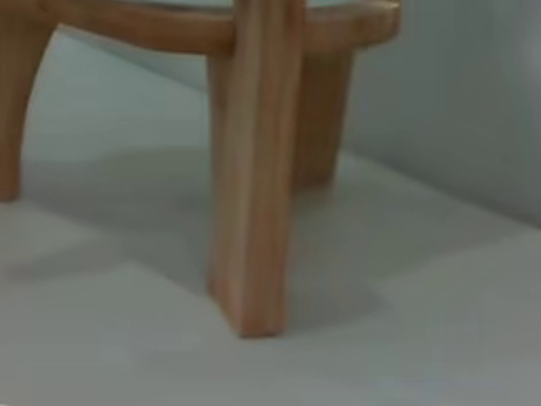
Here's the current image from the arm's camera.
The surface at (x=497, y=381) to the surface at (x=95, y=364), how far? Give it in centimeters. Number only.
12.8
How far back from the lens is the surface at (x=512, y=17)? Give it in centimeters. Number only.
55.1
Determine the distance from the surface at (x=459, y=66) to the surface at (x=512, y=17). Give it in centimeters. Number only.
3.7
